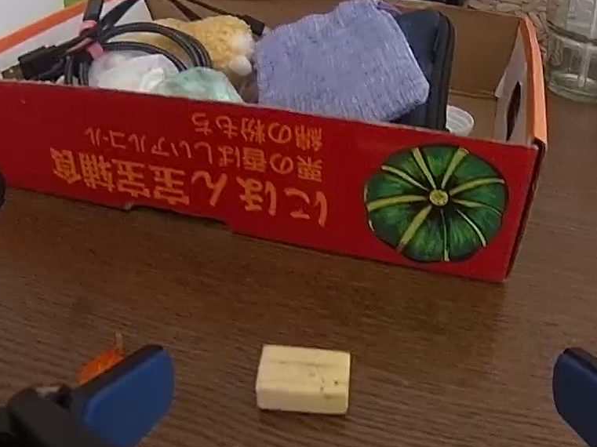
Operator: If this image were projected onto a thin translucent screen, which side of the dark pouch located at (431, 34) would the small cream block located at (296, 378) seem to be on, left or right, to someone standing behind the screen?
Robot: right
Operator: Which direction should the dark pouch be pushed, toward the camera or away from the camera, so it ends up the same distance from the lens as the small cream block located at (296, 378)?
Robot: toward the camera
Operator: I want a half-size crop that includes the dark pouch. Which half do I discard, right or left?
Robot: left
